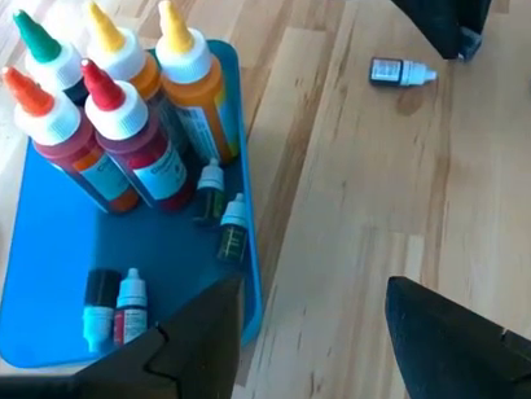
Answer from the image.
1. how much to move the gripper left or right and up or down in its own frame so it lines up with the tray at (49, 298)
It's 5.5 inches to the left and 2.4 inches down.
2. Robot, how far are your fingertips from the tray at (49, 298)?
Estimated at 7.3 inches.
